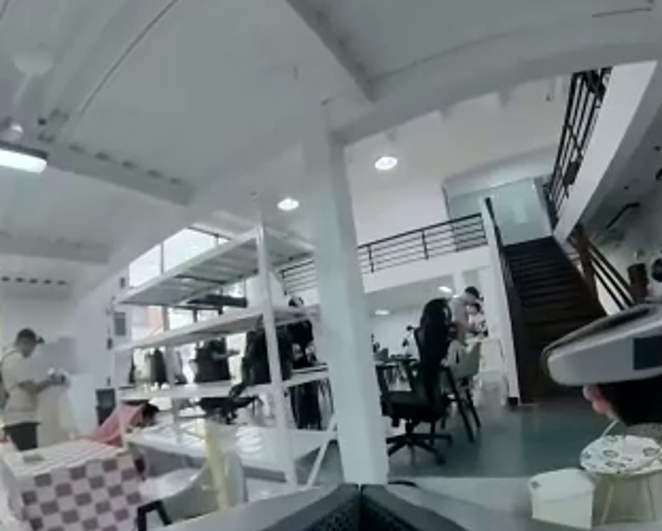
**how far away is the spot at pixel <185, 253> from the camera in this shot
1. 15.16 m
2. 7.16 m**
2

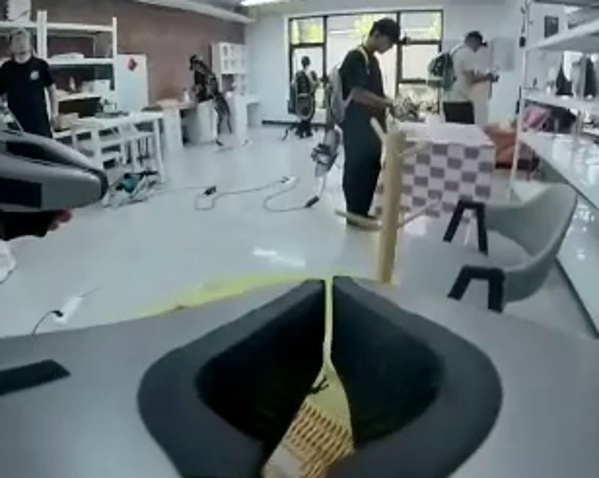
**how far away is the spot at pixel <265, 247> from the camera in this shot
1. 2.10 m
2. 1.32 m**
1

